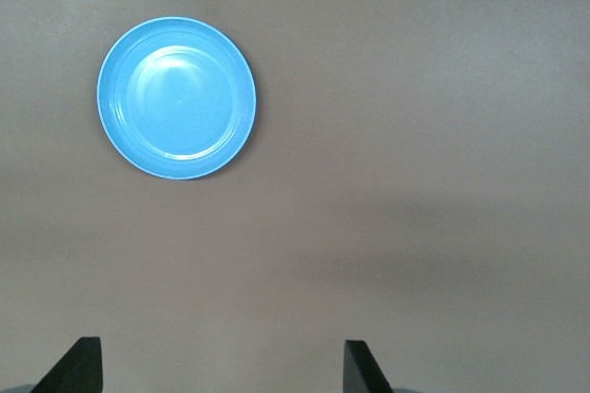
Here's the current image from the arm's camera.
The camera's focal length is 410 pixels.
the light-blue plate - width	20.0cm.
